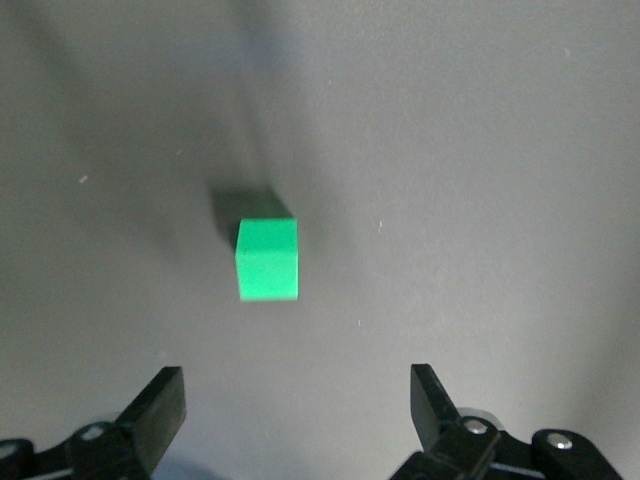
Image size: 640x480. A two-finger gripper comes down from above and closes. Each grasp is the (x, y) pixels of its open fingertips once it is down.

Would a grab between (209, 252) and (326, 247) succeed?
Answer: Yes

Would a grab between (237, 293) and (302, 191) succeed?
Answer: Yes

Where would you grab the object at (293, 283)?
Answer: [[222, 248], [312, 249]]

